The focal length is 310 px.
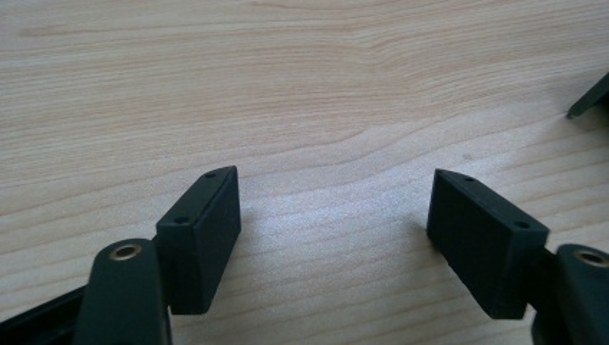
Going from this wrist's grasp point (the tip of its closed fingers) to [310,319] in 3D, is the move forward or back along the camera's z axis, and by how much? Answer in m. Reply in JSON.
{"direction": "back", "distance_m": 0.019}

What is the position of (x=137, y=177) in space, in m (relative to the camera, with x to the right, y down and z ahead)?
(-0.063, 0.002, 0.117)

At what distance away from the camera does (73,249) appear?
0.340 ft

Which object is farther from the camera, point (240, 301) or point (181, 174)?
point (181, 174)

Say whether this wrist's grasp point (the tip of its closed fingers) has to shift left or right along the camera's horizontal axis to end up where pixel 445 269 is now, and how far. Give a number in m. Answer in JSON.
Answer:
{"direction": "right", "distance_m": 0.036}

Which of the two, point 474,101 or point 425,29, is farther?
point 425,29

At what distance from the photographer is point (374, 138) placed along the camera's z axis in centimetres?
12.6

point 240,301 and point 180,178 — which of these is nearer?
point 240,301

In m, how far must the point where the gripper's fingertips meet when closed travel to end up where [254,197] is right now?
0.028

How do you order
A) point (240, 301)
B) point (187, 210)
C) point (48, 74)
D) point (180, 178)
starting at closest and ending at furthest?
point (187, 210) → point (240, 301) → point (180, 178) → point (48, 74)

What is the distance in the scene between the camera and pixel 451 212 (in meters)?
0.082

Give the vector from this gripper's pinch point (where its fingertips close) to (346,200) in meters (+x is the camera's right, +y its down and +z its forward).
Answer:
(0.005, 0.004, 0.000)

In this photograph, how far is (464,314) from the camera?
0.310 feet

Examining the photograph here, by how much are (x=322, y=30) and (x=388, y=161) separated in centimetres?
8.1

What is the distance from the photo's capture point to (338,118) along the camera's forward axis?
13.1 cm

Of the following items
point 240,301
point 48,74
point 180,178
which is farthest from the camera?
point 48,74

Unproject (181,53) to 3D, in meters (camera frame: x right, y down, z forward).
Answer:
(-0.059, -0.057, 0.150)

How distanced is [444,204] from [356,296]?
0.039 metres

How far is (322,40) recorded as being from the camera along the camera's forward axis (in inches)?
6.09

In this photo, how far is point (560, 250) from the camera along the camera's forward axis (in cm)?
6.2

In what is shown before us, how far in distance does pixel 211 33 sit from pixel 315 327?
142 millimetres

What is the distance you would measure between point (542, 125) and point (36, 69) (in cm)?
22.7

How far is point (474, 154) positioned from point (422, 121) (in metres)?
0.024

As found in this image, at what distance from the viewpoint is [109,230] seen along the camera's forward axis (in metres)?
0.107

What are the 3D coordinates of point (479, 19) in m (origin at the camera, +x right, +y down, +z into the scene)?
(0.094, -0.081, 0.164)

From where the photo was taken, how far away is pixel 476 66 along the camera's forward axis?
0.480ft
